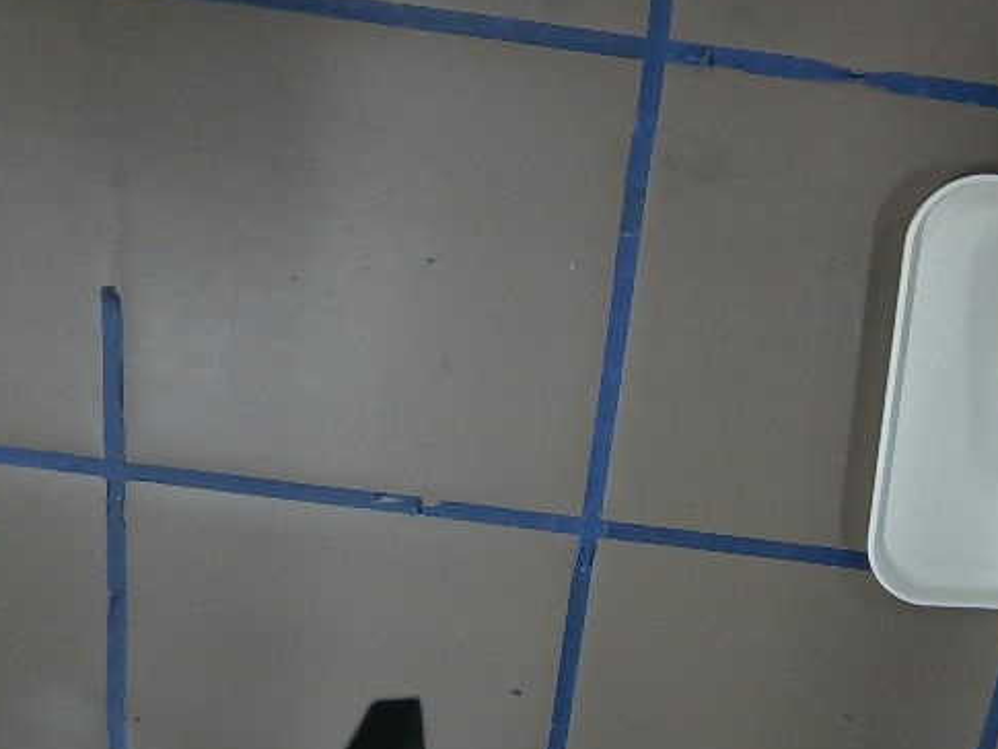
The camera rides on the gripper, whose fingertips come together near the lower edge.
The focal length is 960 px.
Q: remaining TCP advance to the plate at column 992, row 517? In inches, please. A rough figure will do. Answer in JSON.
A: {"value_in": 13}
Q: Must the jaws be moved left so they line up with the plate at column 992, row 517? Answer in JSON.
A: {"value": false}
